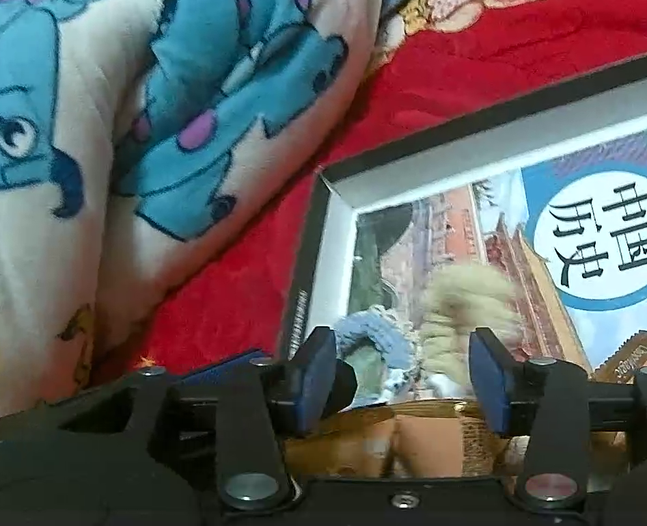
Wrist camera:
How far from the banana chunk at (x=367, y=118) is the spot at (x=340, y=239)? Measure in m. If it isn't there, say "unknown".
unknown
